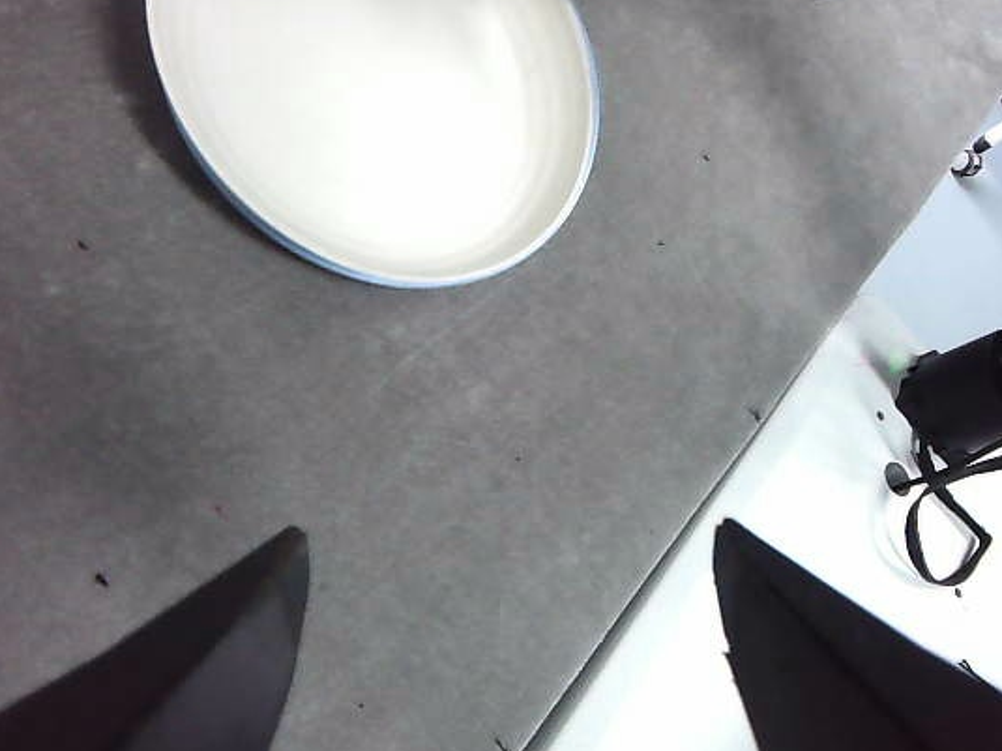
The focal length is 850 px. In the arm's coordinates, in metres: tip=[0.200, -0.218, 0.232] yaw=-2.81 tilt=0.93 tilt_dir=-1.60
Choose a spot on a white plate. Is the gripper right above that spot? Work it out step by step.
White plate: pixel (384, 98)
Going straight down, the gripper lands at: (252, 695)
Error right in the image ≈ 0.021 m
Error up in the image ≈ 0.264 m
Image right, in the arm's axes = (cos(yaw), sin(yaw)) = (cos(-2.81), sin(-2.81)) = (-0.946, -0.326)
Image up, in the arm's axes = (-sin(yaw), cos(yaw)) = (0.326, -0.946)
Move = error right * image right + error up * image up = 0.021 * (-0.946, -0.326) + 0.264 * (0.326, -0.946) = (0.066, -0.257) m
Target = tip + move = (0.200, -0.218) + (0.066, -0.257) = (0.266, -0.475) m
Length of the move = sqrt(0.066^2 + (-0.257)^2) = 0.265 m
Lined up (within 0.02 m)? 0.265 >= 0.02, so no
